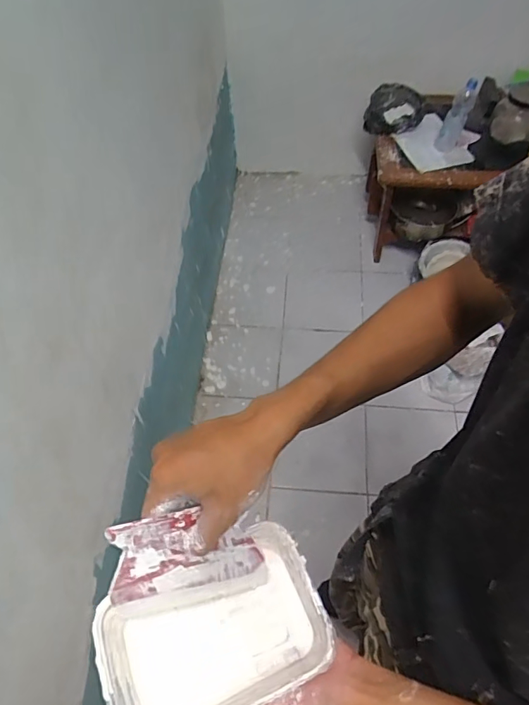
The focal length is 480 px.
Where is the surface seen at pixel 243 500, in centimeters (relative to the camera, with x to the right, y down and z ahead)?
(-1.5, 10.5, 33.9)

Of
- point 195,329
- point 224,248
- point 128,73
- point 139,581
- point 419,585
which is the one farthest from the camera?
point 224,248

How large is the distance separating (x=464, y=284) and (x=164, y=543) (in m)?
0.326

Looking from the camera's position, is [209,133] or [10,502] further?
[209,133]

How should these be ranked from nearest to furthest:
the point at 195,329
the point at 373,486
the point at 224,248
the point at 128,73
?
1. the point at 128,73
2. the point at 373,486
3. the point at 195,329
4. the point at 224,248

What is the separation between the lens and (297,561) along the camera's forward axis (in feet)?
1.324

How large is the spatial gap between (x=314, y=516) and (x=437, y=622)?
992 mm

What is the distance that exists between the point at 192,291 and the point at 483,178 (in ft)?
3.530

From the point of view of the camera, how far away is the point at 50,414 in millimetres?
642

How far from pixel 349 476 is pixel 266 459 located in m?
1.161

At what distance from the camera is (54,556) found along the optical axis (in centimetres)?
70.5

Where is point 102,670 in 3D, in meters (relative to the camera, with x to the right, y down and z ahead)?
(-0.125, 0.246, 0.371)

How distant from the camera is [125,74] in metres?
1.123

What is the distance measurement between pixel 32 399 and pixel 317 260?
1.504 m

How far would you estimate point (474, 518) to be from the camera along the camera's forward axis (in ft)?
1.221

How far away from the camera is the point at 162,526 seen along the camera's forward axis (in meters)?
0.358

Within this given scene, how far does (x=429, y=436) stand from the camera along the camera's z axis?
1.467 metres

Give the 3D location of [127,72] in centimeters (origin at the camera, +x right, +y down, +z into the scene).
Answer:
(-31.9, -65.2, 111.7)

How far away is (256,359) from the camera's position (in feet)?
5.471

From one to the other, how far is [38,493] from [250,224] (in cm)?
160.1

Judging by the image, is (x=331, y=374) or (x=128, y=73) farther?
(x=128, y=73)

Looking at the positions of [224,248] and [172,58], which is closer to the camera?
[172,58]

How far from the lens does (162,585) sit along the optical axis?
38.6 cm
